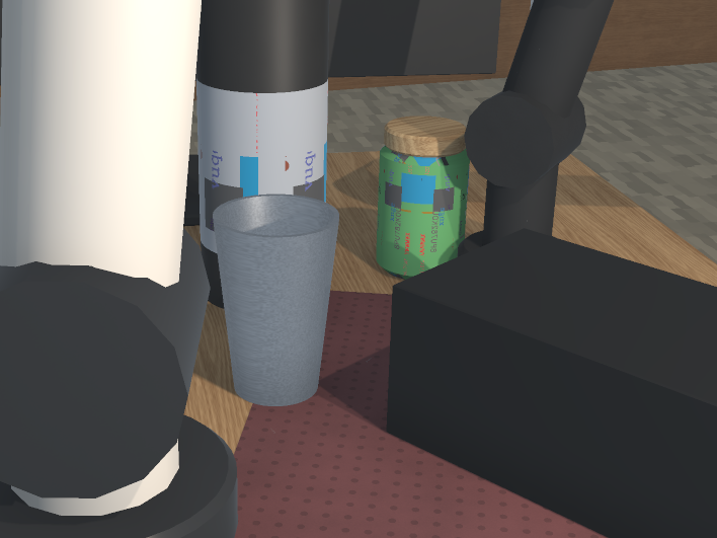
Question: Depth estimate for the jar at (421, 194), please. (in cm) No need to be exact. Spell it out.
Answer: eighty-two centimetres

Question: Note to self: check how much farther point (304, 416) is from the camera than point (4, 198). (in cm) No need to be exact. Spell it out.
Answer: nineteen centimetres

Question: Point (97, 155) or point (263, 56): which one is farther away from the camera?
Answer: point (263, 56)

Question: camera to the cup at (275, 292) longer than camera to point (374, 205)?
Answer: nope

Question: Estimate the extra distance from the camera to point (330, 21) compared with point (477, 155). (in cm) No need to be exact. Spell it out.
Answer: twenty-one centimetres

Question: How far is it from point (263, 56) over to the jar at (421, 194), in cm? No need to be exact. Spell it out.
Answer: sixteen centimetres

